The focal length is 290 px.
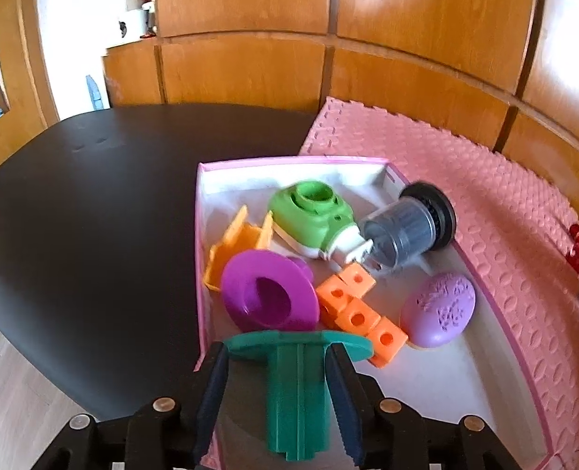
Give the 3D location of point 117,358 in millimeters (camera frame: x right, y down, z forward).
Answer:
(-128, 88, 173)

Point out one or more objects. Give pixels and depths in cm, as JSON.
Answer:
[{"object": "teal flanged peg", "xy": [299, 397], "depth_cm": 11.2}, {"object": "pink-rimmed box", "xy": [509, 345], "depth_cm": 14.4}]

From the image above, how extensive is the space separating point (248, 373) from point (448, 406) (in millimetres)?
126

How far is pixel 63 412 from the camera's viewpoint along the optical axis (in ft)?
1.643

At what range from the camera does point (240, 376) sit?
0.468ft

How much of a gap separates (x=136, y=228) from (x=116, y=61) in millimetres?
643

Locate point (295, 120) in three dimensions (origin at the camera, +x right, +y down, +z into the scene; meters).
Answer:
(0.013, -0.209, 0.500)

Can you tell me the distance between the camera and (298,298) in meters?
0.142

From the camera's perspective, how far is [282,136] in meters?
0.441

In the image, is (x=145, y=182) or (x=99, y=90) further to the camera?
(x=99, y=90)

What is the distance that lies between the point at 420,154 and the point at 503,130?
28.2cm

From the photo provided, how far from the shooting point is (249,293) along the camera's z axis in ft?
0.488

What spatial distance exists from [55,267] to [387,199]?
0.354 meters

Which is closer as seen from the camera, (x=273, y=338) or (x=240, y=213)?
(x=273, y=338)

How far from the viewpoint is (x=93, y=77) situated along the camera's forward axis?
0.815m

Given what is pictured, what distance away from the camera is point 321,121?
423 mm

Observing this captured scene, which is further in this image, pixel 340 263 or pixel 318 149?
pixel 318 149

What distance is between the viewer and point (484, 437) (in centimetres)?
5.2
